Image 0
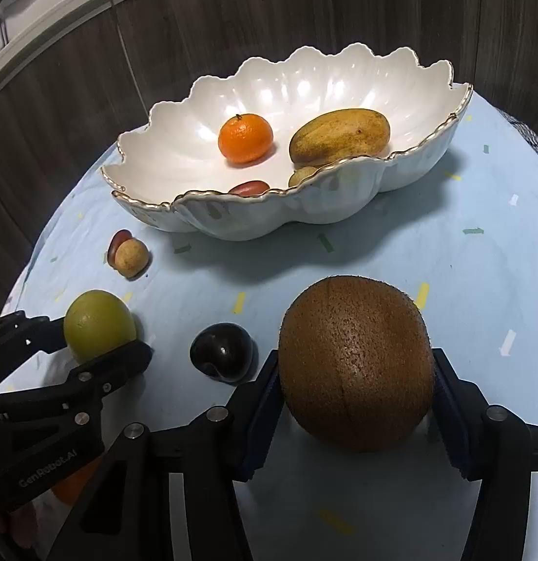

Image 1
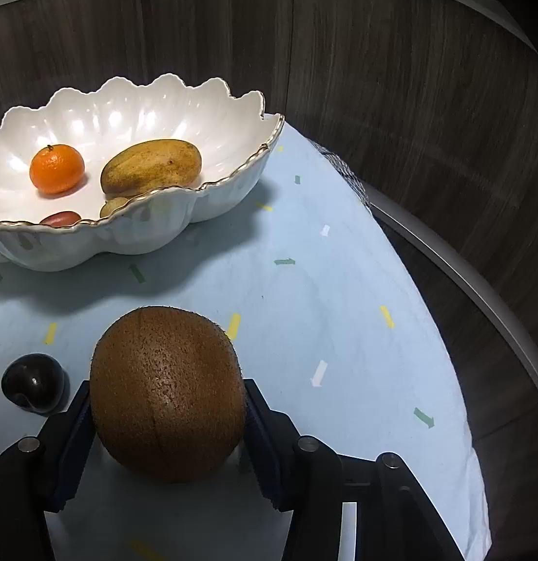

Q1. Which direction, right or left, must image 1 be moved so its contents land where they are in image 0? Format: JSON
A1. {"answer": "right"}

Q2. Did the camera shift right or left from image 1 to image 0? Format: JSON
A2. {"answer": "left"}

